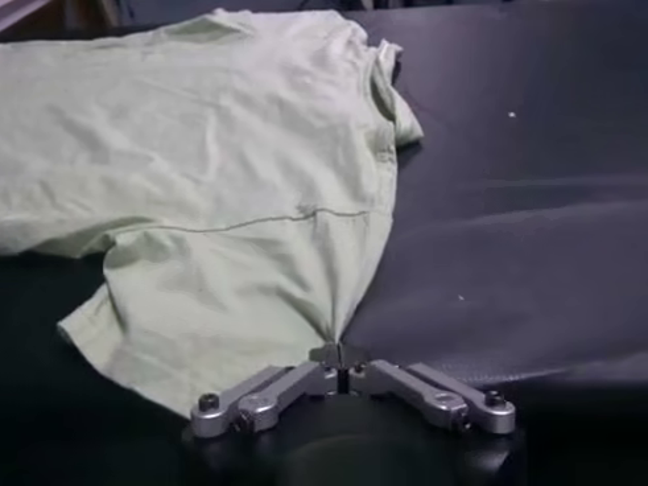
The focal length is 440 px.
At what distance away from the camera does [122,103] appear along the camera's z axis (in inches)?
17.49

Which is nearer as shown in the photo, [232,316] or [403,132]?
[232,316]

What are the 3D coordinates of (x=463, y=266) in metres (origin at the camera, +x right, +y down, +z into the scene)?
(0.087, 0.014, 0.272)

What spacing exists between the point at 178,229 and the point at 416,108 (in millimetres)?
249

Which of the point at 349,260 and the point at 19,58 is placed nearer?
the point at 349,260

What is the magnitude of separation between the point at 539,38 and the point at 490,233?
0.35 m

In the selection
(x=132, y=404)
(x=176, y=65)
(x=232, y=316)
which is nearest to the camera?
(x=132, y=404)

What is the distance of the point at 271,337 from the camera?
242 mm

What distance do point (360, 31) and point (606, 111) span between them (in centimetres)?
28.1

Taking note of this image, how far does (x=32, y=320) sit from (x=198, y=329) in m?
0.11

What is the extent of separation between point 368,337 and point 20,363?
20.0cm

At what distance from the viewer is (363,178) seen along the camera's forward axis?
32.5cm

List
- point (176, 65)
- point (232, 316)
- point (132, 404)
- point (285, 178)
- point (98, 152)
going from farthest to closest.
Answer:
point (176, 65) > point (98, 152) > point (285, 178) > point (232, 316) > point (132, 404)

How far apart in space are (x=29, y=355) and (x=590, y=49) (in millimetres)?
589

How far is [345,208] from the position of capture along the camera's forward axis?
305 mm

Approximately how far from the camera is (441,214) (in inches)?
12.11

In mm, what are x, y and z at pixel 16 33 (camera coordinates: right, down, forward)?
(-472, -321, 659)

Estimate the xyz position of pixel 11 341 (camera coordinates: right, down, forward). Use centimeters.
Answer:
(-18.8, 5.9, 25.4)

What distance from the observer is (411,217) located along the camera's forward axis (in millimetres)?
307

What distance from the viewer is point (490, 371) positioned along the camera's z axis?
0.725ft

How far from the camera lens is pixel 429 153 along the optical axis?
14.24 inches

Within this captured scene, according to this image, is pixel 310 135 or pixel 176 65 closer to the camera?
pixel 310 135

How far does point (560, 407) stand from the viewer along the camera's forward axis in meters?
0.21
